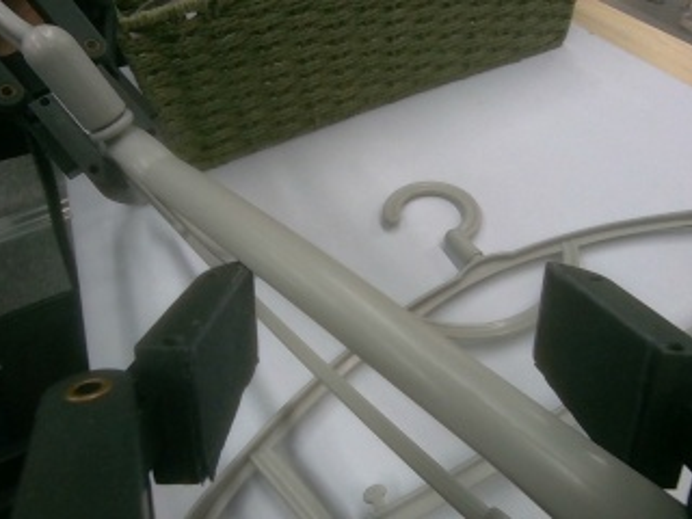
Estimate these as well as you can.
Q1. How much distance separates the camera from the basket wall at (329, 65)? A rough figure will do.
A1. It's roughly 0.36 m from the lens.

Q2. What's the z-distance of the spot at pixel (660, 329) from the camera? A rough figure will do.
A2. Looks like 0.07 m.

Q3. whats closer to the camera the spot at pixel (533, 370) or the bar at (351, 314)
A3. The bar at (351, 314), I think.

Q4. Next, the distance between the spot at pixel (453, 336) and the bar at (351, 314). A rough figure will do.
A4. About 0.18 m, straight-line.

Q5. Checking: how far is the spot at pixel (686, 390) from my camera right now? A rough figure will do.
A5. The spot at pixel (686, 390) sits about 0.07 m away.

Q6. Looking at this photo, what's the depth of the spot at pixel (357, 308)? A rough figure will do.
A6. Estimated at 0.09 m.

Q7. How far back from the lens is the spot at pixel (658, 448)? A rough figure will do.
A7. Estimated at 0.07 m.

